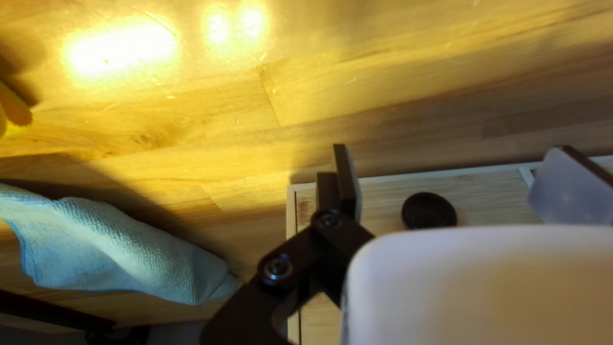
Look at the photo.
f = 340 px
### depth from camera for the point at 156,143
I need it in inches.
8.1 inches

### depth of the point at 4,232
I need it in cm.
29.2 centimeters

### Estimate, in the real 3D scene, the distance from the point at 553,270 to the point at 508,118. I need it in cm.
16.0 centimeters

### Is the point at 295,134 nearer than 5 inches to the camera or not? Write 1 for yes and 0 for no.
0

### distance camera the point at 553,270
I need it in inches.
2.6 inches

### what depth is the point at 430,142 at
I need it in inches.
8.5 inches

